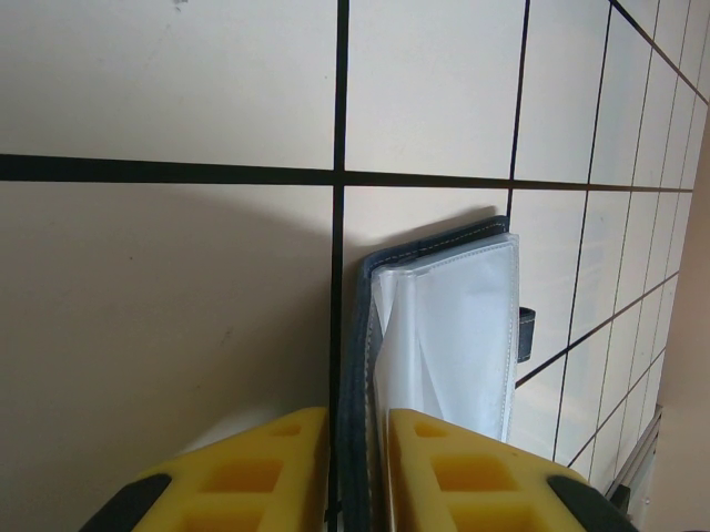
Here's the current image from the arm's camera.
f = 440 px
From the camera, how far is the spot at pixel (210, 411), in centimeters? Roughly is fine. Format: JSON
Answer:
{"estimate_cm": 10}
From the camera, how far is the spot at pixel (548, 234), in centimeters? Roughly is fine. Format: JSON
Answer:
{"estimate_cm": 22}
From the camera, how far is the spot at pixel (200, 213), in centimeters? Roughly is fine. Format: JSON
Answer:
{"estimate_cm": 9}
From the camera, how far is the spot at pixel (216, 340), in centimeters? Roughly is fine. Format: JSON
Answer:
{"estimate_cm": 10}
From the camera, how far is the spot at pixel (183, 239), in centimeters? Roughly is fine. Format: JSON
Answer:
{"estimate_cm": 9}
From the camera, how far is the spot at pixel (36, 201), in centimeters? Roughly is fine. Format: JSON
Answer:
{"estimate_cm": 7}
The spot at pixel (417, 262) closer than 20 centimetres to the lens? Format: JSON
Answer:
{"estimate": true}
